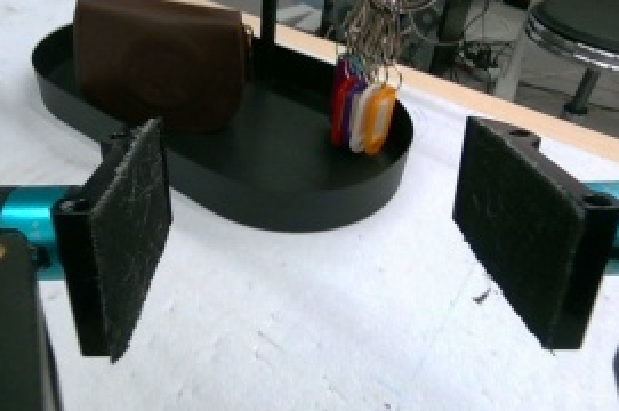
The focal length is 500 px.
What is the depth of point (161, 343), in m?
0.216
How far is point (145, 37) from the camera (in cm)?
29.6
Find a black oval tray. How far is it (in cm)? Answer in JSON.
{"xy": [261, 170], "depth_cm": 31.3}
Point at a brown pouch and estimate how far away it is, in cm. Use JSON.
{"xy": [161, 51], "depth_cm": 30.0}
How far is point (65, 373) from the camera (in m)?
0.202
